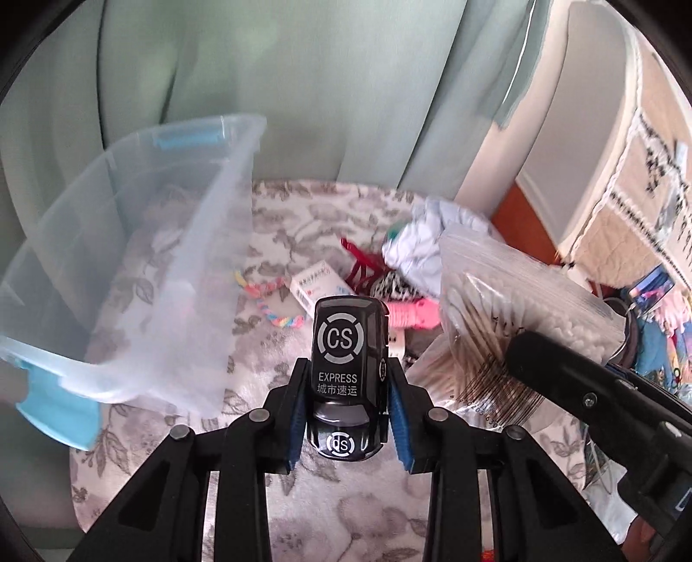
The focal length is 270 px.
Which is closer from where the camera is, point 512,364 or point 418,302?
point 512,364

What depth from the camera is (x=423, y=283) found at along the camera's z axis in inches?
8.66

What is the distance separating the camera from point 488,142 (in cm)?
37.1

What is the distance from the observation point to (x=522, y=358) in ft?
0.235

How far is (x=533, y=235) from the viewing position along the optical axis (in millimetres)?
354

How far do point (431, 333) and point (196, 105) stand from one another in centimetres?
42.3

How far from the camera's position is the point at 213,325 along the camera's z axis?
18.7cm

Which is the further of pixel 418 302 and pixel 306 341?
pixel 306 341

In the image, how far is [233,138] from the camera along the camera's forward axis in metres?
0.247

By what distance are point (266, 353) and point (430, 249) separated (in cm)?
17.9

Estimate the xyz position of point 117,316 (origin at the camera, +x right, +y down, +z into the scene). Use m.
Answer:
(-0.277, 0.025, 0.234)

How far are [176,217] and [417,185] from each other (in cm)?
40.8

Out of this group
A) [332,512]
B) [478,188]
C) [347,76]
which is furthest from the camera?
[478,188]

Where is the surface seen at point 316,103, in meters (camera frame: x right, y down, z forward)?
(-0.038, -0.263, 0.290)

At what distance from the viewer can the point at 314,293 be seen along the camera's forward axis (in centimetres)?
25.8

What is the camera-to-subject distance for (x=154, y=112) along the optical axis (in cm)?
22.6

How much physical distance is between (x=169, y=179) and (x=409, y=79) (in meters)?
0.343

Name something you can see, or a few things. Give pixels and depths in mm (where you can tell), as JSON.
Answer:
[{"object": "clear plastic container", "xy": [143, 277]}, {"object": "black toy car", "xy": [346, 355], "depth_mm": 93}, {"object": "white medicine box", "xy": [316, 281], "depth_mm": 267}, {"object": "rainbow braided cord", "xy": [268, 298]}]
